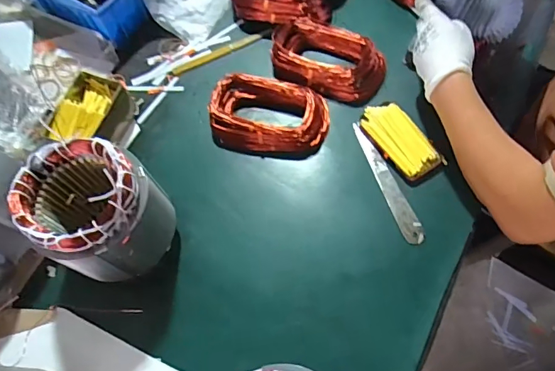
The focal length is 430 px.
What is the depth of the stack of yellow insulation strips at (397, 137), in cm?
69.4
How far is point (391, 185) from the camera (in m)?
0.673
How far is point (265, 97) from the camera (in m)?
0.666
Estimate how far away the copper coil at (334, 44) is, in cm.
75.0
